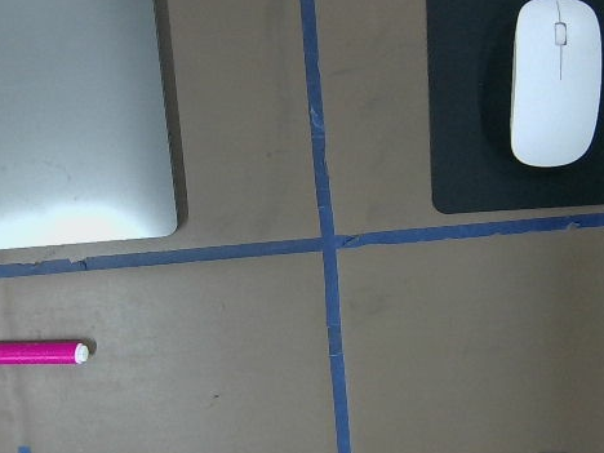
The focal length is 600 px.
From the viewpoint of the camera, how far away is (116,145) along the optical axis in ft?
1.397

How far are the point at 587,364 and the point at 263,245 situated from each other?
0.259 m

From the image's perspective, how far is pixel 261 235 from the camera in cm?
43.8

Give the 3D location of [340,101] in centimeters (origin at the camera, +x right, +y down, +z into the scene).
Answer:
(2.7, -8.8, 42.8)

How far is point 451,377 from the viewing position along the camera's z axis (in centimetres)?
44.8

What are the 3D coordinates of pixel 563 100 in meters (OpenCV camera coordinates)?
(0.174, -0.084, 0.404)

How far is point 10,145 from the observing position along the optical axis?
0.426 m

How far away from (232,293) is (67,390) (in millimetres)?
148

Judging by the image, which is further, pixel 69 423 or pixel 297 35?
pixel 69 423

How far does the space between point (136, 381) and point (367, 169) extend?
0.770ft

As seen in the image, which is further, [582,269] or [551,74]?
[582,269]

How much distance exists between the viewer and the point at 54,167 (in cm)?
42.8

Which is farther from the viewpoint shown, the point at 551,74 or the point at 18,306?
the point at 18,306

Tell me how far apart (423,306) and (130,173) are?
0.233 metres

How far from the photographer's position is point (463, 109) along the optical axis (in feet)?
1.402

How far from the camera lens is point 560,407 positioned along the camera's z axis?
449mm

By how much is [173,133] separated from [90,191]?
7.2cm

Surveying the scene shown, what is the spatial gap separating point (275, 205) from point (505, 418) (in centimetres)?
23.8

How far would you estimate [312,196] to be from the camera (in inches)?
17.13

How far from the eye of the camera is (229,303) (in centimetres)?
44.4

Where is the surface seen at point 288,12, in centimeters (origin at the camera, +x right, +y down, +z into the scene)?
(-0.9, -14.8, 42.2)
